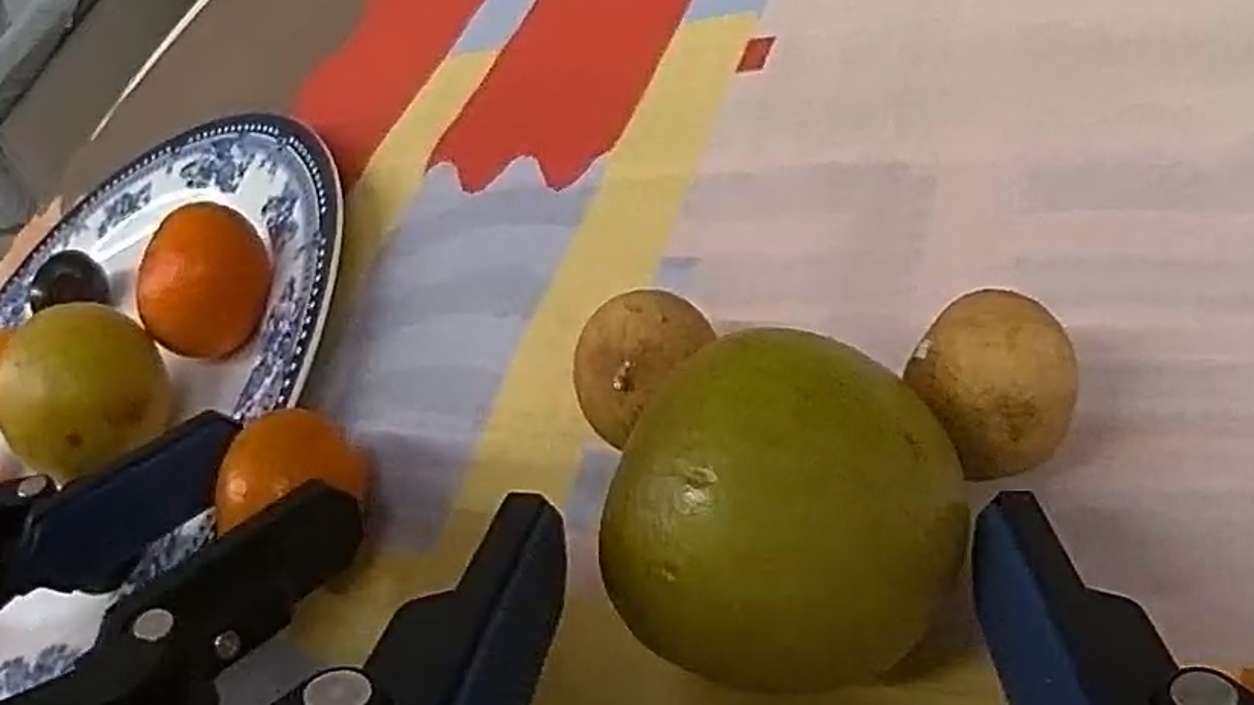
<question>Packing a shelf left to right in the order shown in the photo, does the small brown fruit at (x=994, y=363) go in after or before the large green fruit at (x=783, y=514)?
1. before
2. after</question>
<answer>2. after</answer>
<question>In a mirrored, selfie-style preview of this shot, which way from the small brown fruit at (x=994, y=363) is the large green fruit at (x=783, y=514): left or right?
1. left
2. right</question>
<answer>2. right</answer>
